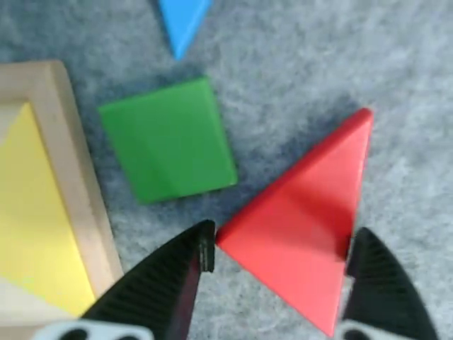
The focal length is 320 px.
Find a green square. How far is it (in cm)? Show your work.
Position in the image: (165, 132)
Edges: (119, 158), (223, 129)
Apparent size = √((223 − 119)² + (158 − 129)²) = 108 px
Actual size ≈ 3.5 cm
Depth = focal length × actual size ÷ apparent size = 320 × 3.5 ÷ 108 = 10.4 cm
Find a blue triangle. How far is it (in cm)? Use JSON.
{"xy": [182, 14], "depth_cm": 8.7}
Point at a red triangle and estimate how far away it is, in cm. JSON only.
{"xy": [290, 237], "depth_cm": 11.4}
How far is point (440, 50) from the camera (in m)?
0.096
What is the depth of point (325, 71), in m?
0.100
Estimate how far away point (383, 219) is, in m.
0.119
